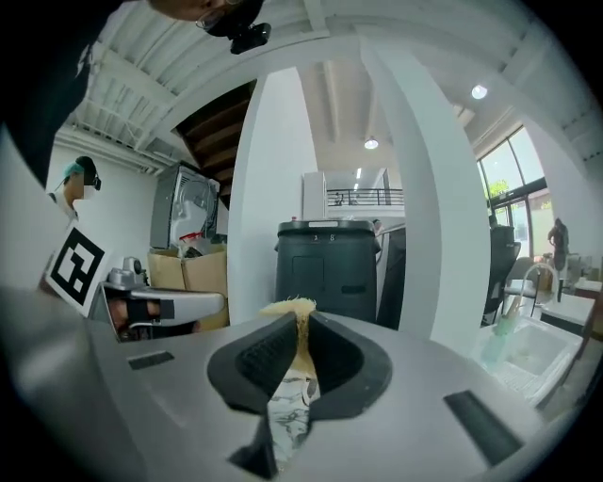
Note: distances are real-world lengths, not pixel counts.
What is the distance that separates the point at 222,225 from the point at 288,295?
2.256 meters

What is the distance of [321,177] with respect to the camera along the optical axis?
5.940 ft

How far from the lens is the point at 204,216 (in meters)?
1.331

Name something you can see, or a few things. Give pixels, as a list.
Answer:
- sponge [294,310]

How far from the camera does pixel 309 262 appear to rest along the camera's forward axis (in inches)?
26.46

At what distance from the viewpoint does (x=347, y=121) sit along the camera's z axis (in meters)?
3.511

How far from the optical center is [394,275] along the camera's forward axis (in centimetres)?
82.1

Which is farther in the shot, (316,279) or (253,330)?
(316,279)

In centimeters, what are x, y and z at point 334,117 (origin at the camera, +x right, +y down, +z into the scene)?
(90.7, -366.0, 330.5)

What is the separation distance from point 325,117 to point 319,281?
4720mm

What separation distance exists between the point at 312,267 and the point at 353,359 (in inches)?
24.14

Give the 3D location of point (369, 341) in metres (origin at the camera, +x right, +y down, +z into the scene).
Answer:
(0.035, 0.051, 0.061)

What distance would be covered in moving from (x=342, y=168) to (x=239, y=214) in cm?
499.5

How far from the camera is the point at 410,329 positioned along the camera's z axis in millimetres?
392

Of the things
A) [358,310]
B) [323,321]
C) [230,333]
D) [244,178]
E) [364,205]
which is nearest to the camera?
[230,333]

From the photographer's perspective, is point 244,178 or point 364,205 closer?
point 244,178

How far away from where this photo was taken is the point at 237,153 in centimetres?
74.1

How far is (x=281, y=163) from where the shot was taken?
1.165 metres
